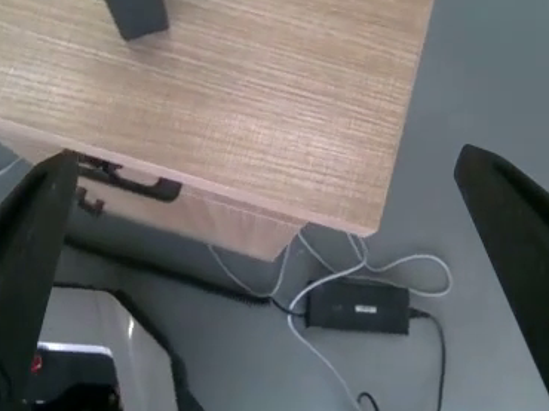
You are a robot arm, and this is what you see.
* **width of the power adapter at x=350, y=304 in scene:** 3.8 inches.
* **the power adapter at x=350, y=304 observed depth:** 38.4 inches.
